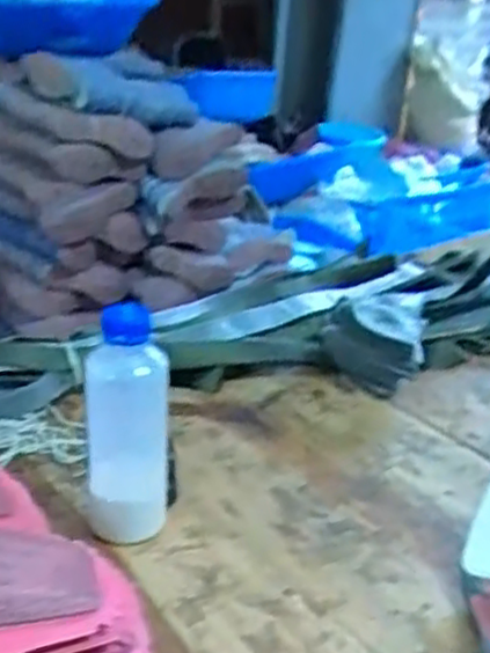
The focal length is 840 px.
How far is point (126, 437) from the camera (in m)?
0.571
